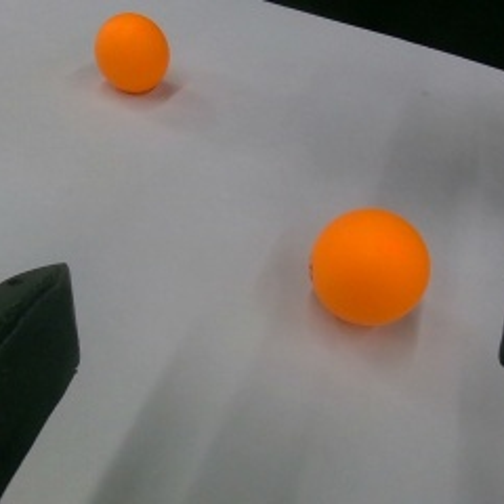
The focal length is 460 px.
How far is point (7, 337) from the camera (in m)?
0.07
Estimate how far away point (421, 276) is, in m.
0.15
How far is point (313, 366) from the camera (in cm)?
15.4
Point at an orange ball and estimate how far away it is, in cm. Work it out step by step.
Pixel: (370, 267)
Edges: (311, 267), (429, 267)
Span in pixels = 429 - 311 = 118 px
Real span ≈ 3.8 cm
Distance = focal length * real span / span in pixels = 460 * 3.8 / 118 = 14.8 cm
